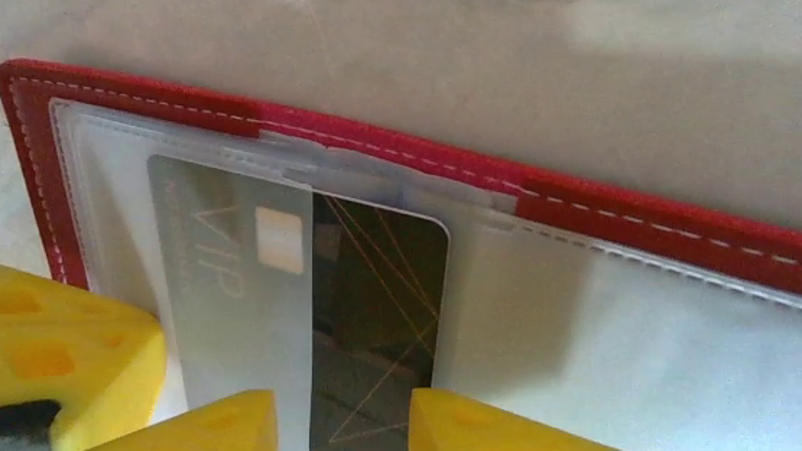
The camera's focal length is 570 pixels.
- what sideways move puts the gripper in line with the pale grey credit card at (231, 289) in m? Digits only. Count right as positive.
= -0.020
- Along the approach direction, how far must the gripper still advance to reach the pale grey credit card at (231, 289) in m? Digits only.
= 0.020
